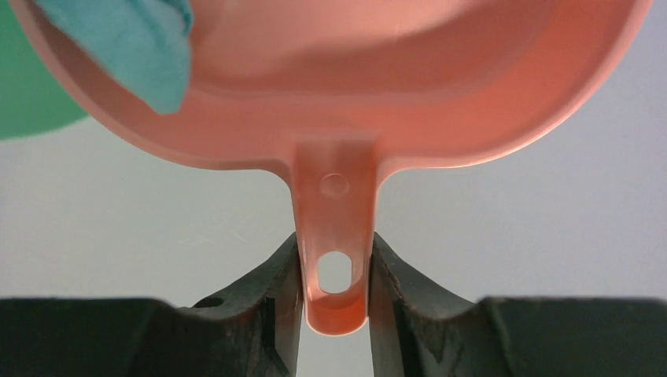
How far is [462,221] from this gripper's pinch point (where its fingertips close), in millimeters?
153

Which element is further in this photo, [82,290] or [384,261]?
[82,290]

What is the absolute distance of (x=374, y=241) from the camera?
118mm

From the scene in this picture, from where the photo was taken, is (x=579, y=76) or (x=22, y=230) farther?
(x=22, y=230)

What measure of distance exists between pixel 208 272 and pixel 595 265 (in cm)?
31.2

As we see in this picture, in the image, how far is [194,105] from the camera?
10.4 centimetres

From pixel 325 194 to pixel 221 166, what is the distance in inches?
1.22

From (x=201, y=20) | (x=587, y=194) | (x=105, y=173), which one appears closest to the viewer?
(x=201, y=20)

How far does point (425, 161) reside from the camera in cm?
9.6

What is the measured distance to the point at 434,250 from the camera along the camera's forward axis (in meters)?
0.269

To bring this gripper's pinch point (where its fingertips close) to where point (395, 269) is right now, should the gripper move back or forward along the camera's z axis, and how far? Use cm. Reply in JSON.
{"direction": "back", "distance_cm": 5.5}

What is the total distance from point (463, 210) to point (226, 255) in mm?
201

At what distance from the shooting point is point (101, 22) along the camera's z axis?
0.083 metres

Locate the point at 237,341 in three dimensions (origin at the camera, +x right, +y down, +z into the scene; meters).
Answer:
(-0.015, 0.022, 0.050)

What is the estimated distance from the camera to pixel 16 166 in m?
0.326

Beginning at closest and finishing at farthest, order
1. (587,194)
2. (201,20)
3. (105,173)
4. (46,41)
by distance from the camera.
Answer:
1. (46,41)
2. (201,20)
3. (587,194)
4. (105,173)

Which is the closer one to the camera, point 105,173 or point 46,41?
point 46,41

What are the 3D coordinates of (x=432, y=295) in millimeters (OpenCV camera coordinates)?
(21, 23, 75)

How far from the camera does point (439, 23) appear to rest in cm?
10.0

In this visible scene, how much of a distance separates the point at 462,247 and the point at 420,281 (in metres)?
0.197

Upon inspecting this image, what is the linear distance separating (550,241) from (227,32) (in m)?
0.263

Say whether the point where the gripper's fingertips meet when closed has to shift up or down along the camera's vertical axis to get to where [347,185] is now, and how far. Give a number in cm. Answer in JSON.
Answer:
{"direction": "up", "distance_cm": 2.0}

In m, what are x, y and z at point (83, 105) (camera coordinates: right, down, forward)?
(-0.062, -0.021, 0.083)

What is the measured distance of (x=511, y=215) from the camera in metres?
0.260

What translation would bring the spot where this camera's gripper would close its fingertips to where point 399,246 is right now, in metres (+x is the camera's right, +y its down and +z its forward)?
(0.051, 0.025, 0.124)

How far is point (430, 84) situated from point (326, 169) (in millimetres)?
43

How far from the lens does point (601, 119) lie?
0.820 feet
